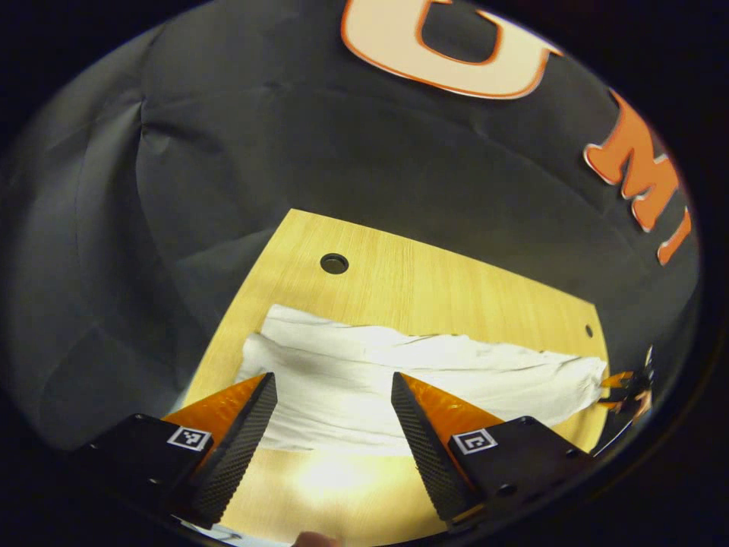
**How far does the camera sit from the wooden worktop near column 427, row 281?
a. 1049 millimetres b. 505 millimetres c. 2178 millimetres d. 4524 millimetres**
b

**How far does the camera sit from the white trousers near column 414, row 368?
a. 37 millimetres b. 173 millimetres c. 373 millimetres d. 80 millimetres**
c

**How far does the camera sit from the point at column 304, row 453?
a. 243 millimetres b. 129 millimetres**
a

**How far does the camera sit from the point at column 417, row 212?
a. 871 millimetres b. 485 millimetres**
b

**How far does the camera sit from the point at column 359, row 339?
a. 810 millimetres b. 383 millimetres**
b

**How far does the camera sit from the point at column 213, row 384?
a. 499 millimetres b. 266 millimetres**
b

